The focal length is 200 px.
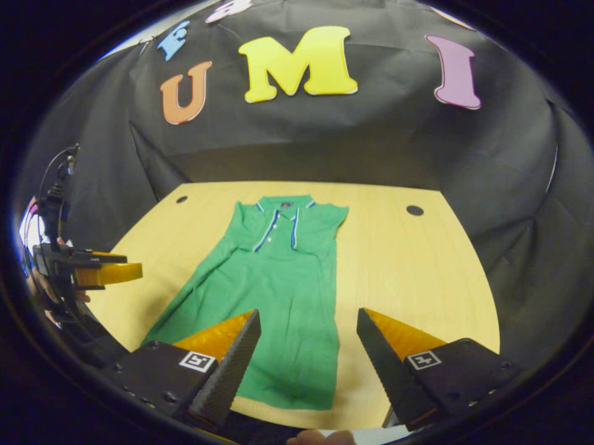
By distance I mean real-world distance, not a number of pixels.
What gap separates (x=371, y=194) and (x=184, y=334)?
2.173ft

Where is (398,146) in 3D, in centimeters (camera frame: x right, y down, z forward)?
(30.1, -26.1, 50.0)

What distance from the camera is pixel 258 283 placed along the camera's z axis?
0.364m

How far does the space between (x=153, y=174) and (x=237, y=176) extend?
54.1 cm

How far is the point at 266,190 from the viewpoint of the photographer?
0.698 m

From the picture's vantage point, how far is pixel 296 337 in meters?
0.265

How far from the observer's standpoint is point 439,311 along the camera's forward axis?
0.256m

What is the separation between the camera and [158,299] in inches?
13.08

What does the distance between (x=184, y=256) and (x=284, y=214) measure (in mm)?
305

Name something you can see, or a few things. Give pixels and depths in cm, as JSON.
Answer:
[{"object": "wooden table", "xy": [418, 272], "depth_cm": 34.3}, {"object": "green polo shirt", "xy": [276, 278], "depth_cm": 37.4}]

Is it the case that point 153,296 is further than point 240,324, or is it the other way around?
point 153,296

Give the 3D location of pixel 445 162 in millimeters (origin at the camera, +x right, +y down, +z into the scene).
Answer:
(468, -222, 477)

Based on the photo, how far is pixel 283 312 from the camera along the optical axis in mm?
307

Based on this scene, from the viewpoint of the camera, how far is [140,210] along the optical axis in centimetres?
73.0

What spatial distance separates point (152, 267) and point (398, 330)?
55.7cm

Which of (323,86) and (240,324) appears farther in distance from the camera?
(323,86)

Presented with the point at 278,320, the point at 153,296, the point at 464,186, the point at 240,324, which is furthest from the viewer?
the point at 464,186

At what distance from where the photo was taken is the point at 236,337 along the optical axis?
9.9 centimetres
